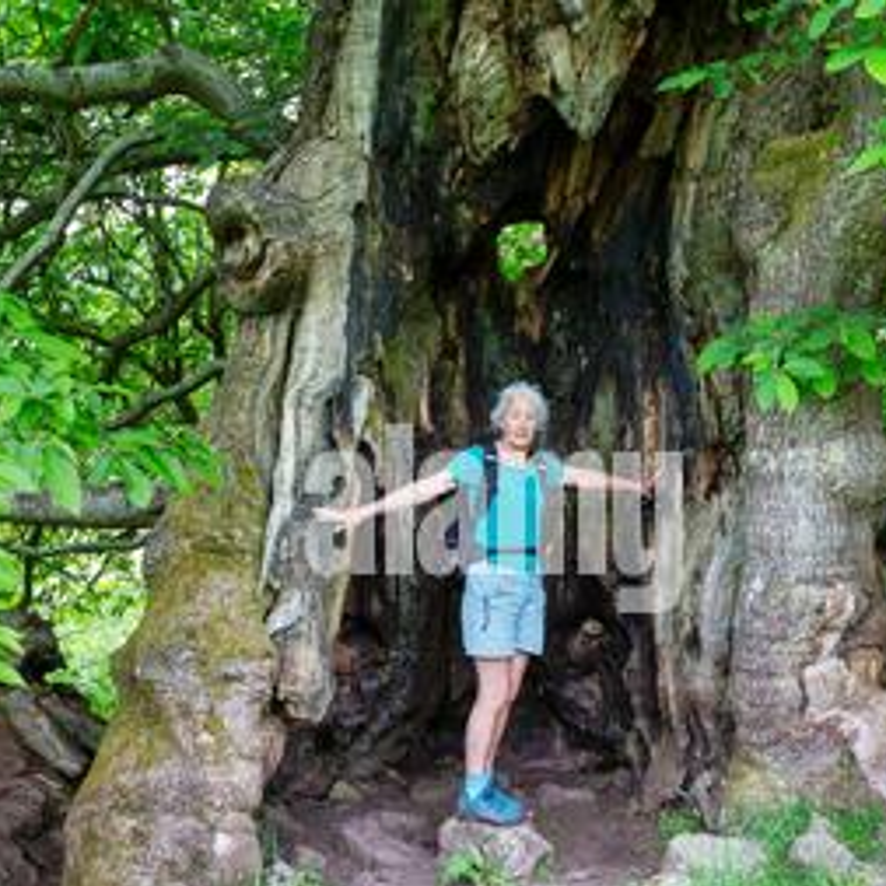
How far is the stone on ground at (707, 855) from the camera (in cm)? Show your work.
Edges: (664, 855), (766, 855)
True span ~ 35.7 cm
Span in pixels = 766 - 664 = 102 px
Focal length ~ 1480 px
Distance = focal length * true span / span in pixels = 1480 * 35.7 / 102 = 518.0 cm
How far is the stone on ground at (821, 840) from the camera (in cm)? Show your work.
Edges: (811, 815), (855, 872)
True span ~ 24.5 cm
Span in pixels = sqrt((855 - 811)**2 + (872 - 815)**2) = 72 px
Distance = focal length * true span / span in pixels = 1480 * 24.5 / 72 = 503.6 cm
